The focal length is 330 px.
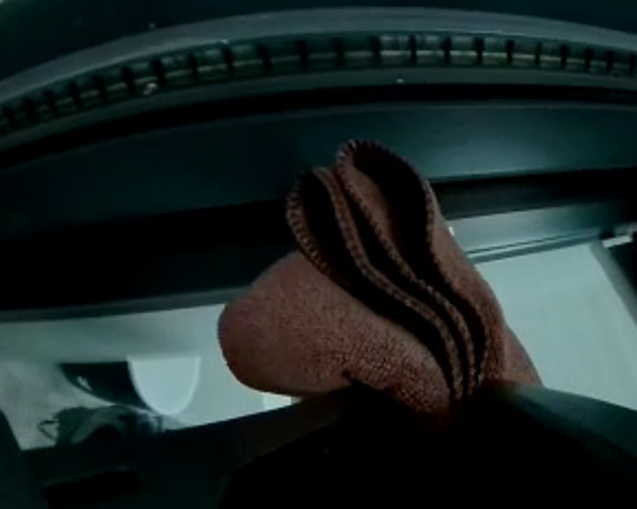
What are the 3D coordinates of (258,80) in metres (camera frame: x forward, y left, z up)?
(0.133, 0.028, 0.069)

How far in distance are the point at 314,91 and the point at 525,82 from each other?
0.097m

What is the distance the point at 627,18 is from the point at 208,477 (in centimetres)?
25.5

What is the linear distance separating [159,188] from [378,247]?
0.458ft

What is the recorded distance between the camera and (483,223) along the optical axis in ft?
0.710

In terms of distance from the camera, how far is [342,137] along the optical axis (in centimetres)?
15.7

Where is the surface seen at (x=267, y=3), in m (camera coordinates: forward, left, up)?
(0.133, 0.031, 0.108)

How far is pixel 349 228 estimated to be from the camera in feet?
0.355

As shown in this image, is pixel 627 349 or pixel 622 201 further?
pixel 627 349

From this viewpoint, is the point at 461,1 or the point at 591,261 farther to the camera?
the point at 591,261

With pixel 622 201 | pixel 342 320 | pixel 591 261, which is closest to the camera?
pixel 342 320

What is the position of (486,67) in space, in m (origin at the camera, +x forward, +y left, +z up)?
(0.118, -0.067, 0.083)

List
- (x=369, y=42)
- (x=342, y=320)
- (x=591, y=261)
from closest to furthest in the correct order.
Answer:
(x=342, y=320), (x=369, y=42), (x=591, y=261)

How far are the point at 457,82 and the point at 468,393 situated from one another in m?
0.125

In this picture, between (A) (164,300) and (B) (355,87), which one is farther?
(A) (164,300)

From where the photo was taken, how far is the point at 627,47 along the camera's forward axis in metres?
0.094

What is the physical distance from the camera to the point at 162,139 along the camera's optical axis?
160 mm

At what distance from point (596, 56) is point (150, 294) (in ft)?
1.146

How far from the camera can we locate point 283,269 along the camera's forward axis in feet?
0.372

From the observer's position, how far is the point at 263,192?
19.2cm

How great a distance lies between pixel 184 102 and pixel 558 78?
0.171 m

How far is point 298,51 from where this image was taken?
124 mm

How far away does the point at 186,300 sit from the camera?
30.4 centimetres
